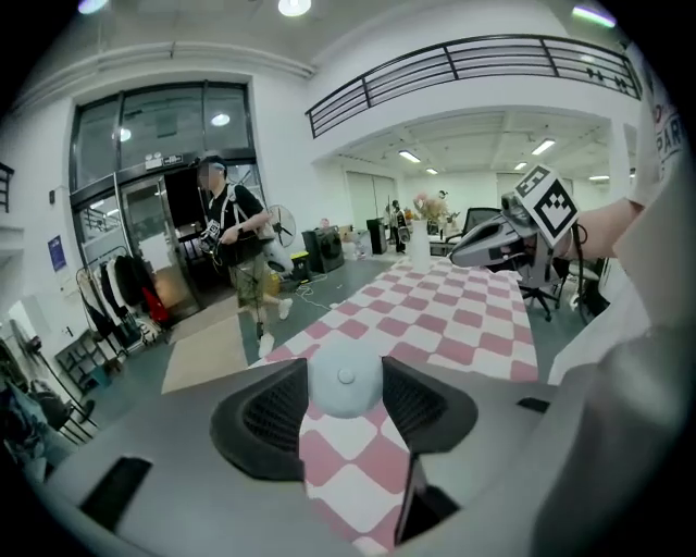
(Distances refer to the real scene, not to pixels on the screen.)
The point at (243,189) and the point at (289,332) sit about five feet from each other.
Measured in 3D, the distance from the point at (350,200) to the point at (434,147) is nine feet.
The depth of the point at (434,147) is ten feet.
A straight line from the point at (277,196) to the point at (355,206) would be eight feet long.
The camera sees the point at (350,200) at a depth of fourteen feet.
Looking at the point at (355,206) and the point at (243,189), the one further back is the point at (355,206).
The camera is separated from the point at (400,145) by ten feet.
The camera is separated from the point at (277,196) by nine feet.
